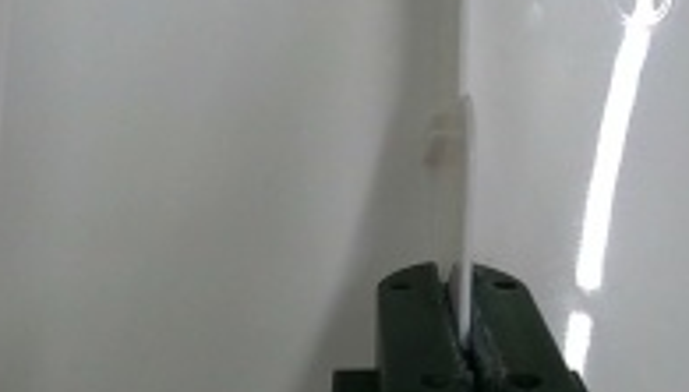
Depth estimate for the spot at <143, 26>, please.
7.5 in
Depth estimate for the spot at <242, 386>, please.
6.8 in
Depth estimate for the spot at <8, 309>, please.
6.9 in
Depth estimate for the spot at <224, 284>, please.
7.0 in
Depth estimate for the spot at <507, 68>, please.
7.4 in
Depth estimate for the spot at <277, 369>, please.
6.9 in
